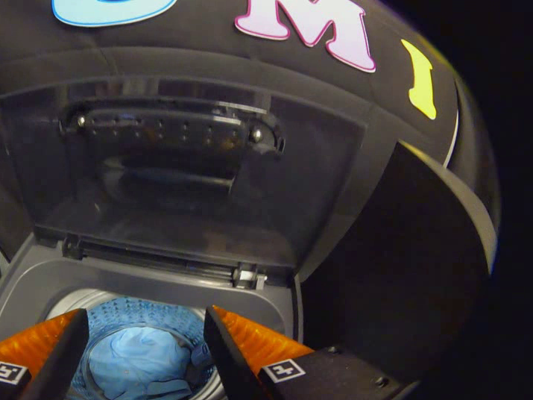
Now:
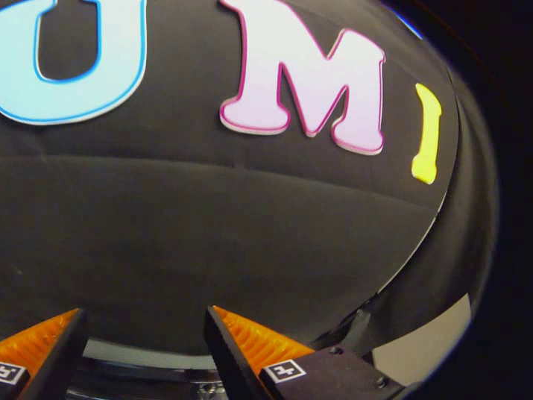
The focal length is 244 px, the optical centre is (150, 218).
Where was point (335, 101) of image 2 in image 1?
[325, 28]
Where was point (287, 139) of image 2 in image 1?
[290, 45]
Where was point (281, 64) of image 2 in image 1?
[277, 0]
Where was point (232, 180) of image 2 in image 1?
[249, 68]
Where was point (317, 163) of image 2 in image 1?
[318, 66]
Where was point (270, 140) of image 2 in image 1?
[277, 44]
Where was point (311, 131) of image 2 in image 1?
[308, 43]
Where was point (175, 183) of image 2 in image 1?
[203, 67]
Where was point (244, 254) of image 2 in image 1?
hidden
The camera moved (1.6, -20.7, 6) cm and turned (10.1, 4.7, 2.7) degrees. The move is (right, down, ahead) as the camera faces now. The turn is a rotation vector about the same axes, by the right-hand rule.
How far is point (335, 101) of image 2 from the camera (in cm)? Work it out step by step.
Same point in image 1: (325, 28)
Lens distortion: too large to triangulate
Depth by eye ≈ 27.8 cm
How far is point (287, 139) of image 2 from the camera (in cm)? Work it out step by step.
Same point in image 1: (290, 45)
Lens distortion: too large to triangulate
Depth by eye ≈ 33.1 cm
